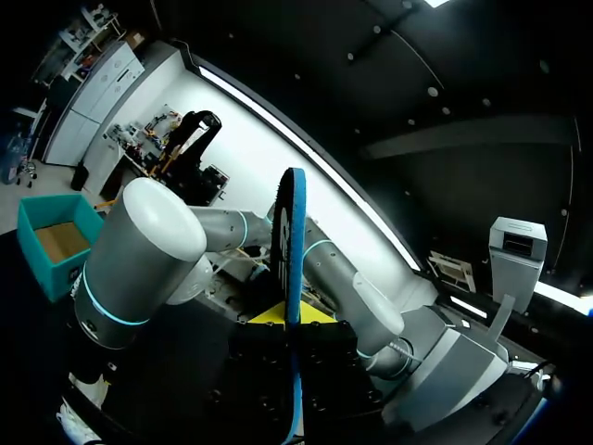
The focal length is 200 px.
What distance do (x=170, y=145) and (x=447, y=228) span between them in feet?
15.288

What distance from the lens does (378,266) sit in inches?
156.52

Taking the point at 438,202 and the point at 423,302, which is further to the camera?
the point at 423,302

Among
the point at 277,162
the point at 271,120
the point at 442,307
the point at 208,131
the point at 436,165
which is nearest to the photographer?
the point at 208,131

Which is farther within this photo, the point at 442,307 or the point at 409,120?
the point at 442,307

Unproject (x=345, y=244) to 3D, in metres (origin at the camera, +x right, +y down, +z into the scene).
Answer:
(0.953, 0.325, 3.639)

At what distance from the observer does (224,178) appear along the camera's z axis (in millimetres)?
2646

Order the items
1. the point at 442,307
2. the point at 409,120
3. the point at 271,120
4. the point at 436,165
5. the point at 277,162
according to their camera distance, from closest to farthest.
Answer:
the point at 409,120, the point at 436,165, the point at 271,120, the point at 277,162, the point at 442,307

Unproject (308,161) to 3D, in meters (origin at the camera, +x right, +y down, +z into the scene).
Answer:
(0.224, -1.128, 3.248)

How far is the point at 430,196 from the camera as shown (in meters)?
2.756

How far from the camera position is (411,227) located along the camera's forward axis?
11.528ft

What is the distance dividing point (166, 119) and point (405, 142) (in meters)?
3.610

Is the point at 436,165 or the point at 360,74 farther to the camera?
the point at 436,165

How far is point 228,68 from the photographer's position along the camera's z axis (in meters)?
2.248

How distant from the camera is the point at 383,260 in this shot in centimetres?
399.1

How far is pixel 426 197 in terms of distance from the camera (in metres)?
2.862

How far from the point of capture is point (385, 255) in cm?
400.2

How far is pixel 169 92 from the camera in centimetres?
231.4

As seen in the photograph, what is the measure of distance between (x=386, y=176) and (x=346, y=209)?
995 mm

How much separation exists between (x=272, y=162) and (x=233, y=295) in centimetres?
221.5

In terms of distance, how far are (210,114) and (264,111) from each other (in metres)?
0.983

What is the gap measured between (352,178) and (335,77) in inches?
64.96

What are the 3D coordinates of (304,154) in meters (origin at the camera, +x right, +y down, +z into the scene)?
(0.160, -1.253, 3.210)
